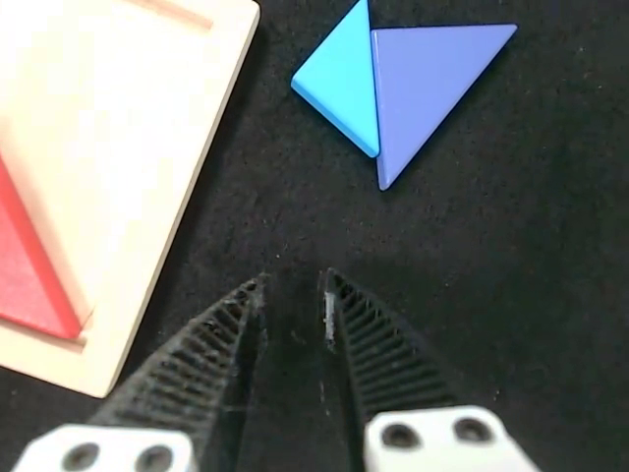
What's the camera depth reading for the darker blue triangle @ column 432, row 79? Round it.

Estimated at 14cm.

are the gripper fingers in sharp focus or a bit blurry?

a bit blurry

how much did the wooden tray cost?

i can't tell the price of the tray from a photo.

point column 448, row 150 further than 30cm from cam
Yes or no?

No

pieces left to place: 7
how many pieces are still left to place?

7 pieces

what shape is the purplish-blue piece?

it's a triangle.

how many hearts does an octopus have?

three hearts

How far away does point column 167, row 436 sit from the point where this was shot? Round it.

Somewhere near 8cm.

